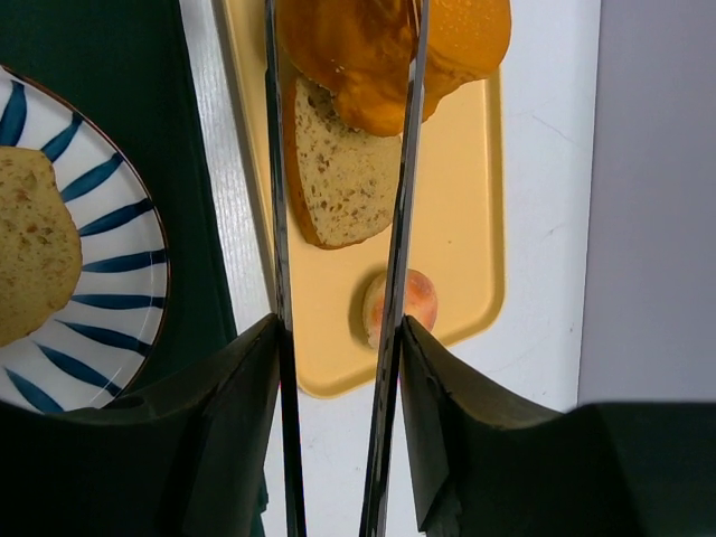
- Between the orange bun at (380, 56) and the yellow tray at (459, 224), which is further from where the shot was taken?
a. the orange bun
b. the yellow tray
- b
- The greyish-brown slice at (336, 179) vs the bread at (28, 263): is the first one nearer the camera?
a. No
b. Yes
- a
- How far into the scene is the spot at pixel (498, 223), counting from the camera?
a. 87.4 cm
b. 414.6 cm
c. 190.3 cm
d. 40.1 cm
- d
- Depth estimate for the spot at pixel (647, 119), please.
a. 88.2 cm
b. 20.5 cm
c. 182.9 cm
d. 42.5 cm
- d
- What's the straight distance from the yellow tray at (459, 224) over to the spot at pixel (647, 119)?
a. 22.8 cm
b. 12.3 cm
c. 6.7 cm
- a
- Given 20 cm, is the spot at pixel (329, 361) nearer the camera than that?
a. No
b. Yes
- a
